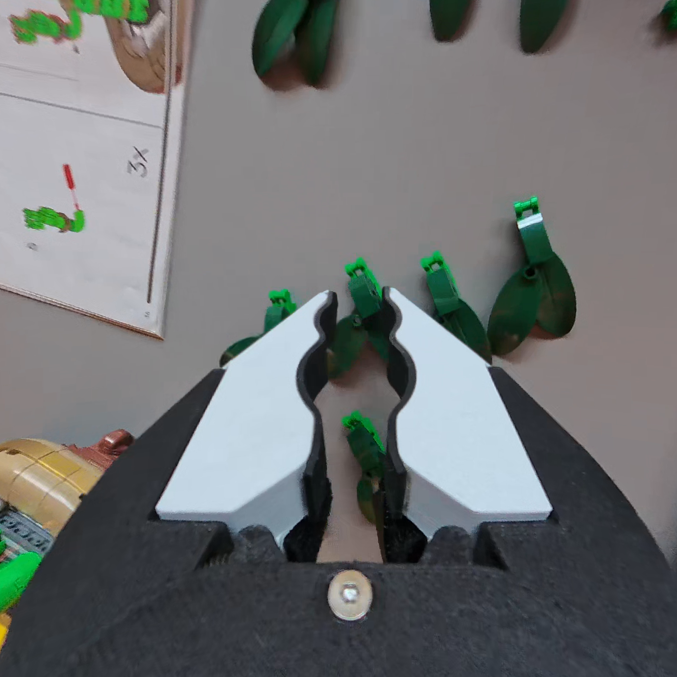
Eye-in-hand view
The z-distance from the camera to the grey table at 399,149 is 0.147 meters.
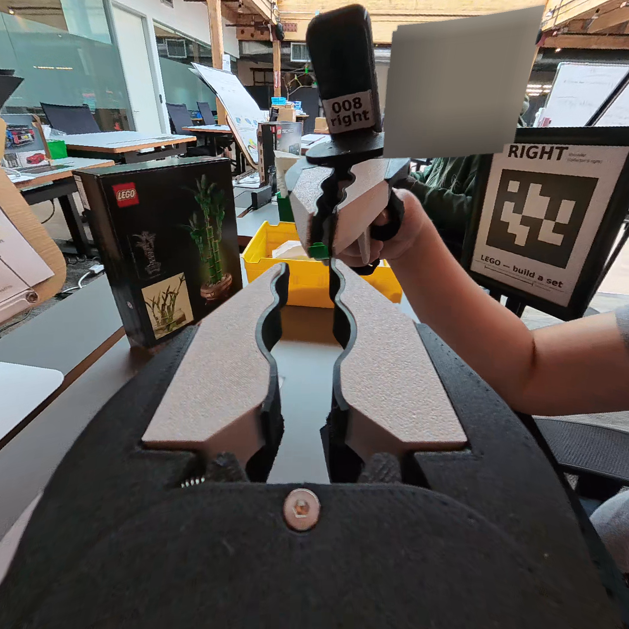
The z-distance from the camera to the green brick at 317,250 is 0.153 meters.
